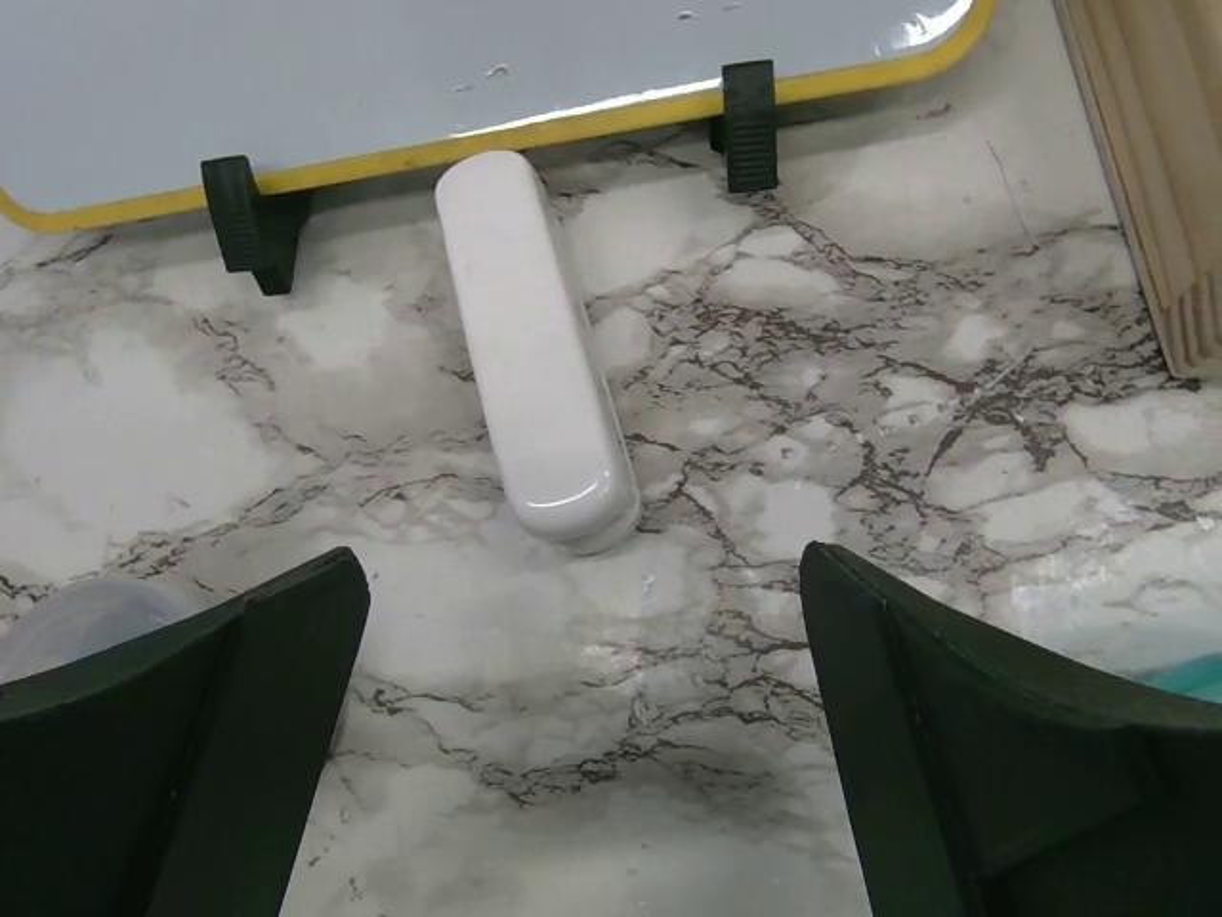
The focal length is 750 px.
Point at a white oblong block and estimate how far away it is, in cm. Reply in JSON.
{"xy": [537, 348], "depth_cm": 17.9}
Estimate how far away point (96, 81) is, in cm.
21.6
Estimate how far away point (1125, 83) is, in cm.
18.6
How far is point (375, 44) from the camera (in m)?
0.206
